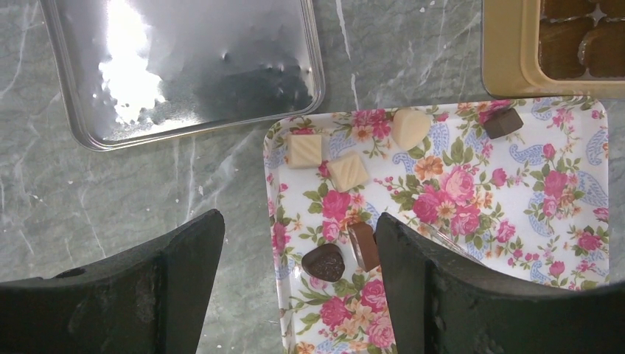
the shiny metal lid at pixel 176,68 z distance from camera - 24.0 cm.
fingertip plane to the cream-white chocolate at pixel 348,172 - 8.0 cm.
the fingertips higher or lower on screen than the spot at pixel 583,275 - Higher.
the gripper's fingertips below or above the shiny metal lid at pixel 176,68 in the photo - Below.
